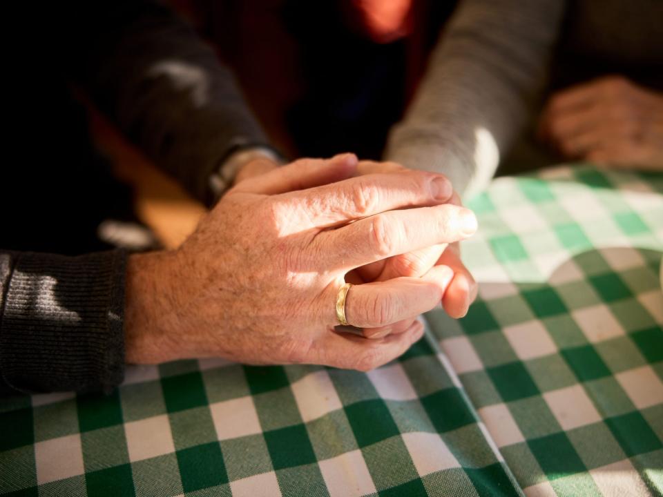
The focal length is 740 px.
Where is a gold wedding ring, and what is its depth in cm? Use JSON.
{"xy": [342, 304], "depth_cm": 39.7}
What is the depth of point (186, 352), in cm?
42.3
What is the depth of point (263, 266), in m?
0.400
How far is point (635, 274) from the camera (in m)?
0.468
